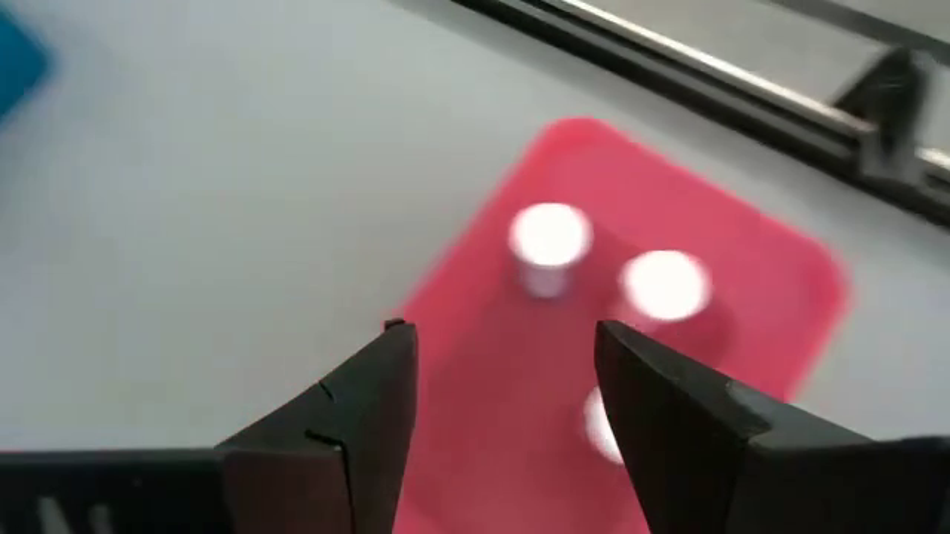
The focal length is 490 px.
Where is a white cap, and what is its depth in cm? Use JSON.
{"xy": [664, 281], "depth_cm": 18.2}
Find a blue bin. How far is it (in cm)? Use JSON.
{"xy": [27, 52], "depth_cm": 32.4}
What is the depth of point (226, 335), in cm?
25.8
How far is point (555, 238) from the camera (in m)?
0.193
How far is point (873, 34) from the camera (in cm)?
28.7
